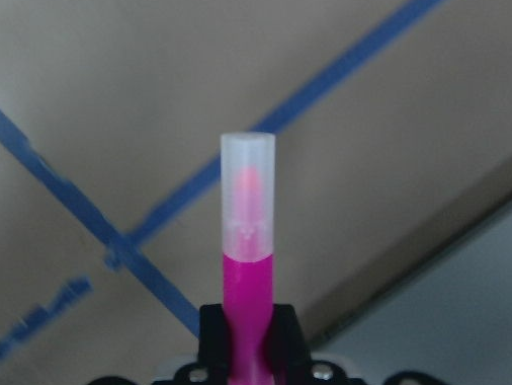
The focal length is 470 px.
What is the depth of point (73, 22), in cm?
19.3
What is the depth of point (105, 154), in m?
0.206
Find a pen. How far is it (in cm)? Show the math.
Pixel: (246, 152)
Opposite edges: (223, 269), (271, 269)
Size in pixels = 271 - 223 = 48 px
True size ≈ 1.5 cm
Distance from the camera = focal length · true size / size in pixels = 470 · 1.5 / 48 = 14.7 cm
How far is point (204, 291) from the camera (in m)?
0.224
